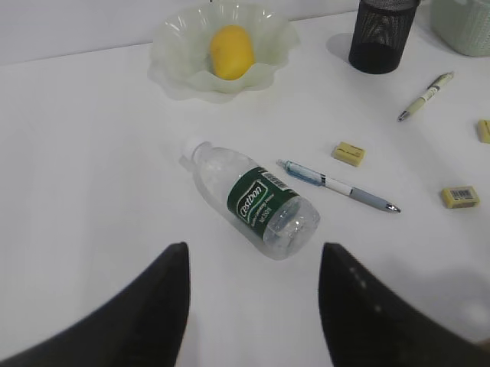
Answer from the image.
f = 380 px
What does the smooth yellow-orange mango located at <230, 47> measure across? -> about 6.1 centimeters
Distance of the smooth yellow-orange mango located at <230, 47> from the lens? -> about 53.7 centimeters
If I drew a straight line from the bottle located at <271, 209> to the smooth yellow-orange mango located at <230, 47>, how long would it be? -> about 28.3 centimeters
